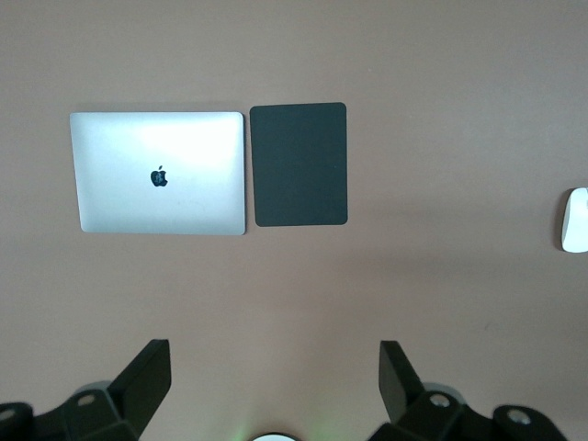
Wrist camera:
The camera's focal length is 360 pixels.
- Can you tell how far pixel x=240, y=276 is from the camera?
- That's 659mm.
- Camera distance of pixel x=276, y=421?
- Approximately 712mm.
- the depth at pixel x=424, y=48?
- 576mm or so.
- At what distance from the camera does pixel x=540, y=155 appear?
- Pixel x=540, y=155 sits about 600mm away.
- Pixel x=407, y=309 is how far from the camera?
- I'd estimate 658mm.
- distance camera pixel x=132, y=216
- It's about 642mm away.
